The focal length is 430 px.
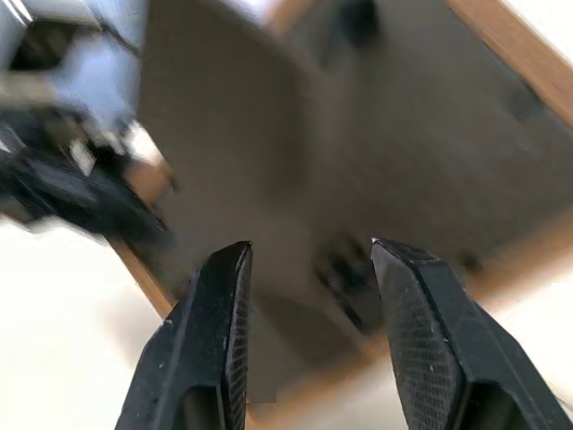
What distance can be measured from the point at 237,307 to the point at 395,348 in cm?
3.5

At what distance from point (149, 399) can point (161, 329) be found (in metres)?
0.012

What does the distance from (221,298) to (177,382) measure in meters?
0.016

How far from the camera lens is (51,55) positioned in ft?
0.581

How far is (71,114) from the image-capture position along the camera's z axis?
187mm

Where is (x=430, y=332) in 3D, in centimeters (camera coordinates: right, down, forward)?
(2.3, 1.8, 6.7)

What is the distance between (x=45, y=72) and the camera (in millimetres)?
181

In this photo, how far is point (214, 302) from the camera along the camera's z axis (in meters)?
0.069

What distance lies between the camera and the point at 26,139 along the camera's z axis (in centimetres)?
16.6

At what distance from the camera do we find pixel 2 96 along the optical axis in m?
0.168

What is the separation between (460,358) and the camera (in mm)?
61

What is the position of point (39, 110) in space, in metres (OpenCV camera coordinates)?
(-0.105, -0.044, 0.174)

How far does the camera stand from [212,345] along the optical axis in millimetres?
63

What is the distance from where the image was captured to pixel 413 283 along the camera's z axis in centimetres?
7.4

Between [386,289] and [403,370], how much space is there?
0.057ft

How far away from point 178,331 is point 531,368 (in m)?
0.052

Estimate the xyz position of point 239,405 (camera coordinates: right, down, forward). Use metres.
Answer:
(-0.008, 0.030, 0.067)
